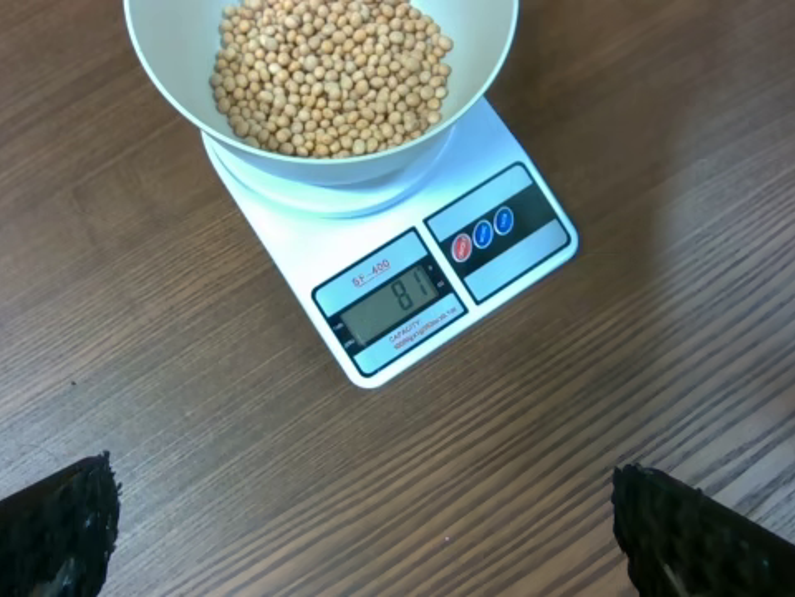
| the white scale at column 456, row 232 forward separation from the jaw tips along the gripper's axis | 21 cm |
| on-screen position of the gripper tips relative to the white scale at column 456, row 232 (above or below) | Below |
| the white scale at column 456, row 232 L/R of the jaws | Right |
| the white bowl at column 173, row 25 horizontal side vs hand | Left |
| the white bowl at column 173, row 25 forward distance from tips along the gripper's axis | 20 cm |
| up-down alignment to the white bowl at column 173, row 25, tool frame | Up: 8 cm |
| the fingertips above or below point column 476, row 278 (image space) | Below |
